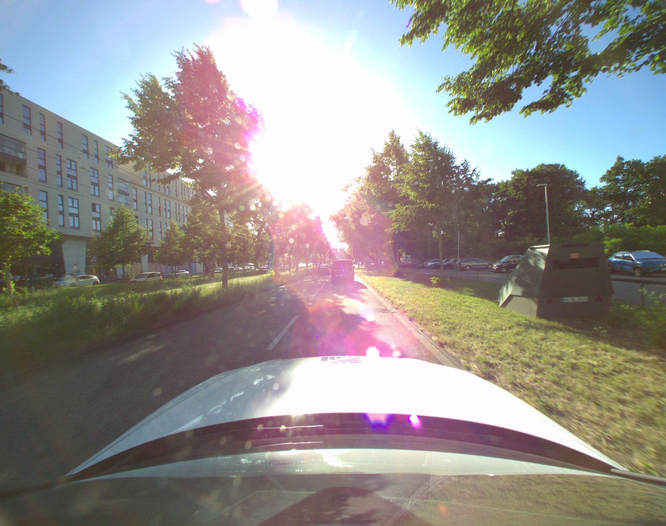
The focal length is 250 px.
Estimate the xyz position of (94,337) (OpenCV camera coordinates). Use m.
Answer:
(-4.55, 1.41, 4.67)

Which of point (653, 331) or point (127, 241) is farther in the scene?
point (127, 241)

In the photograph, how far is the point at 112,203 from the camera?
43974mm

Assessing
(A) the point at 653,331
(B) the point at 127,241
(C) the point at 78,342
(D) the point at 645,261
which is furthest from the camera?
(B) the point at 127,241

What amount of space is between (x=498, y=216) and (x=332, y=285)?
223 feet

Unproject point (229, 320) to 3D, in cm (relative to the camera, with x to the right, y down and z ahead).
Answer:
(-304, 163, 698)

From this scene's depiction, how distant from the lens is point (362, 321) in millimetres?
6529

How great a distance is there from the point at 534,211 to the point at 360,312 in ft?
205

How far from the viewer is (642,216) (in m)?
52.6

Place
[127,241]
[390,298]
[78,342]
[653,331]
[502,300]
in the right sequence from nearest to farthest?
[653,331], [78,342], [502,300], [390,298], [127,241]

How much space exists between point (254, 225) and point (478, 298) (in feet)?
53.1

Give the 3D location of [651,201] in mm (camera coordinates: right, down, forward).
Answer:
(75260, -14240, 59657)

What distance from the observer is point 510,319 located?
5642mm

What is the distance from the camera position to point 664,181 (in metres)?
52.9

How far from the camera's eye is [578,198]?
52.2 m

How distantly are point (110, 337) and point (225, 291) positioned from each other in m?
6.69

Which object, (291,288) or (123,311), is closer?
(123,311)

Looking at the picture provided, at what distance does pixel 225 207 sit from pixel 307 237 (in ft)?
76.7

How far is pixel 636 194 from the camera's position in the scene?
57.6m

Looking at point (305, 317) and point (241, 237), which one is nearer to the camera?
point (305, 317)

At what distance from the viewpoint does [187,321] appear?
6989 mm

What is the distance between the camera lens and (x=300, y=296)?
1203 centimetres

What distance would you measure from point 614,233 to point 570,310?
35510mm
